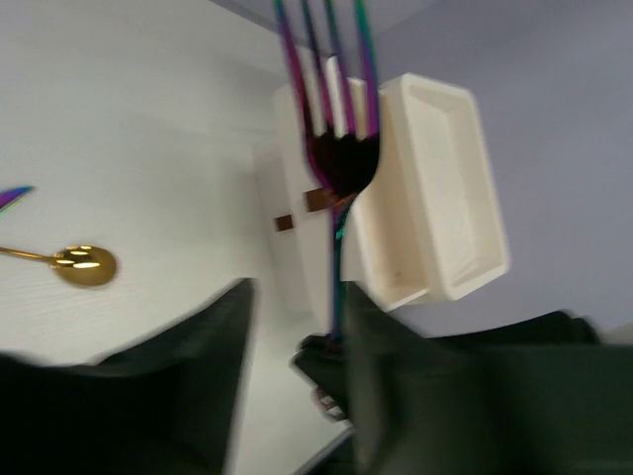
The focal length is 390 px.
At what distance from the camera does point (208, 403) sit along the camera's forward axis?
0.280 ft

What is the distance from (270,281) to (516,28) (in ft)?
1.941

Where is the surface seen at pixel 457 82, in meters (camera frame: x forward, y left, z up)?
(0.715, -0.270, 0.300)

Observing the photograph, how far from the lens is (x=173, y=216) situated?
1.519 ft

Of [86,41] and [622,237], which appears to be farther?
[622,237]

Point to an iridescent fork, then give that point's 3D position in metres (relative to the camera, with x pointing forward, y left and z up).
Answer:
[341,163], at (0.169, -0.013, 0.035)

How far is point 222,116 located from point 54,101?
21.7 centimetres

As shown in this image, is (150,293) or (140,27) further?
(140,27)

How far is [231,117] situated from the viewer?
56.7 centimetres

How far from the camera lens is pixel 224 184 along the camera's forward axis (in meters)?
0.533

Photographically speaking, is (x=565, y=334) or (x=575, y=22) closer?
(x=565, y=334)

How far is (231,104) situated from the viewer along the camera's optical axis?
0.571 m

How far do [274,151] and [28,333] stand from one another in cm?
36.6

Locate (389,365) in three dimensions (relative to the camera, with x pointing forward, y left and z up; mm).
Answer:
(68, -13, -21)

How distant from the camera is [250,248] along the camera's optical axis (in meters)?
0.551

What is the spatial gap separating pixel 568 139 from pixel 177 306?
0.639 meters

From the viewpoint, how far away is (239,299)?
0.392 ft

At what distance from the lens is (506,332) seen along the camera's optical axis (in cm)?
16.8
